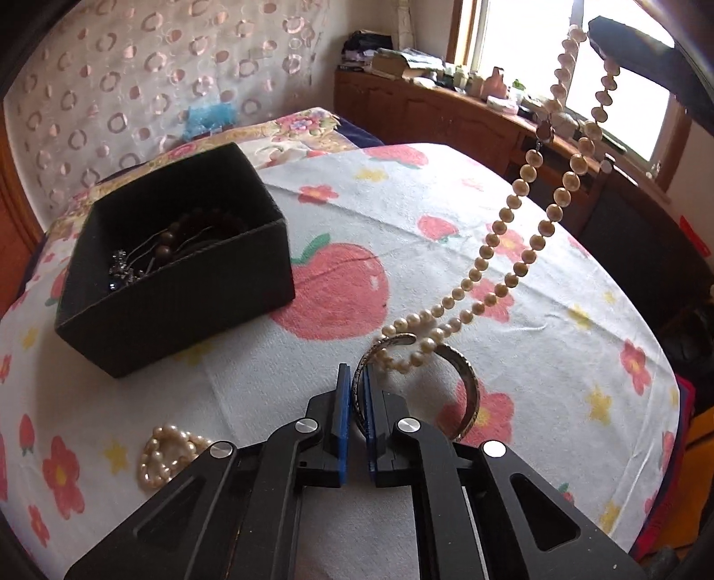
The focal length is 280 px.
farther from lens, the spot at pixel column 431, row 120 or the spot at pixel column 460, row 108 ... The spot at pixel column 431, row 120
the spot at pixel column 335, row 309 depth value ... 15.4 centimetres
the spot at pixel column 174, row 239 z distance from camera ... 15.2 centimetres
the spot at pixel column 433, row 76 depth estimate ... 118.0 centimetres
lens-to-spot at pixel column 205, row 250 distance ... 9.7 centimetres
